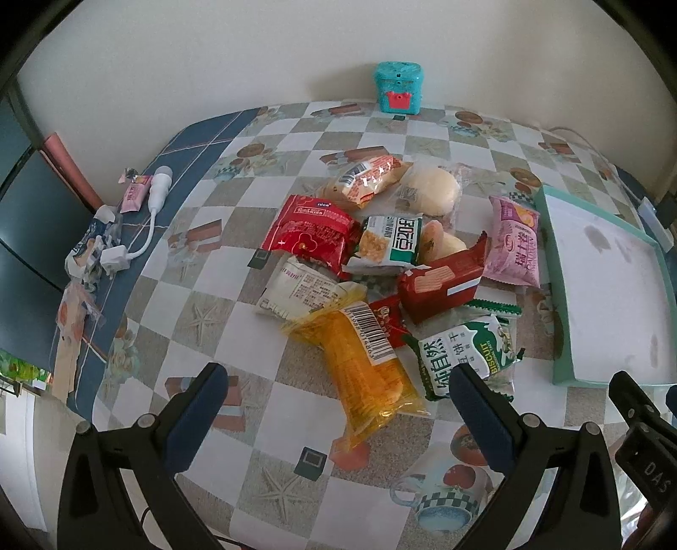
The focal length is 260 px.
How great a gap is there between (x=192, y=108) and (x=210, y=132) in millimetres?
163

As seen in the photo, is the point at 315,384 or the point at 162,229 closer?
the point at 315,384

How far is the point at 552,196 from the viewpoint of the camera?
9.06 inches

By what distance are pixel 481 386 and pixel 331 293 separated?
0.151 meters

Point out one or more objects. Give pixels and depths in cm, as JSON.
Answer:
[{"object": "yellow packet", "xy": [364, 363], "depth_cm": 15.8}, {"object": "table", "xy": [211, 296], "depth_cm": 25.3}]

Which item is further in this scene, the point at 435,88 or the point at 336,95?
the point at 336,95

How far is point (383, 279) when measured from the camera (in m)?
0.233

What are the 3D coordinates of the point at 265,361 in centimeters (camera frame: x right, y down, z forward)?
(-6.2, 6.2, 21.3)

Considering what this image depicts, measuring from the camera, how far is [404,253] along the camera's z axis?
0.686ft

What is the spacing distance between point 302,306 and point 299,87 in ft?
1.632

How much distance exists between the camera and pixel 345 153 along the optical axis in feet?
1.085

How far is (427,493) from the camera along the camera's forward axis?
5.65 inches

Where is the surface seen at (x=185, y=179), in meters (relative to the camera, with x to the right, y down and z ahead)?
(-0.273, -0.200, 0.379)

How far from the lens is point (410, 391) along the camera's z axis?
0.156m

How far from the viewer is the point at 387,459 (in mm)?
164

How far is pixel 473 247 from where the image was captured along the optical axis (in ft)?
0.606

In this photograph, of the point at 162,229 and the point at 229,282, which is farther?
the point at 162,229

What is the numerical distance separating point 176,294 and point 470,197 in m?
0.364
